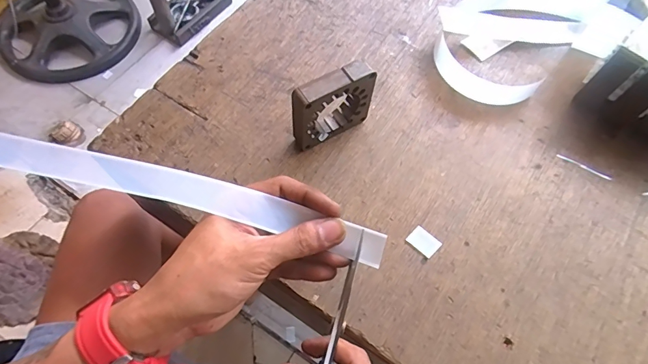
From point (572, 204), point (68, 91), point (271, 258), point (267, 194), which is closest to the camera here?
point (271, 258)

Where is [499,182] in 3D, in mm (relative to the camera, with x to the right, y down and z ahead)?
(166, 0, 379)

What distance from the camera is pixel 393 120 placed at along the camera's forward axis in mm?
405

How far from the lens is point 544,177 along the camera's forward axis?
38.3cm

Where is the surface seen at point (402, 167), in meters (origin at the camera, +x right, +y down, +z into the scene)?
(0.075, -0.014, 0.382)

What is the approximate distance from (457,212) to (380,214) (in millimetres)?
71

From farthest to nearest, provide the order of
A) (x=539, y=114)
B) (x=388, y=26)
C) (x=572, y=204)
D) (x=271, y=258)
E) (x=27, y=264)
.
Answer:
1. (x=27, y=264)
2. (x=388, y=26)
3. (x=539, y=114)
4. (x=572, y=204)
5. (x=271, y=258)

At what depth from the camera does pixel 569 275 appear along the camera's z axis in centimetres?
34.3

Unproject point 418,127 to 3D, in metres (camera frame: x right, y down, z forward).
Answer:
(0.096, -0.056, 0.403)

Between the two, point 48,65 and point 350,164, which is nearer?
point 350,164

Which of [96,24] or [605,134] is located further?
[96,24]

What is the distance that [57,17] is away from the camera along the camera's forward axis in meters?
1.211

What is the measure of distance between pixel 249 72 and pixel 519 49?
30.7cm

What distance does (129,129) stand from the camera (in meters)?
0.387

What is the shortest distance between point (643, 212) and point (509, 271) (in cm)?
15.1

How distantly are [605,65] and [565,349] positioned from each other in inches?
10.52

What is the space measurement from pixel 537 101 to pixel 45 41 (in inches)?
53.87

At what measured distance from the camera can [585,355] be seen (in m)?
0.314

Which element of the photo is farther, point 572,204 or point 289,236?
point 572,204

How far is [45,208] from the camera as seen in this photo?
2.842 feet

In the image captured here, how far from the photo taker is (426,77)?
43.1 cm

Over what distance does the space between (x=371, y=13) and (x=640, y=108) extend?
0.963 ft

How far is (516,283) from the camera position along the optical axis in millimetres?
337
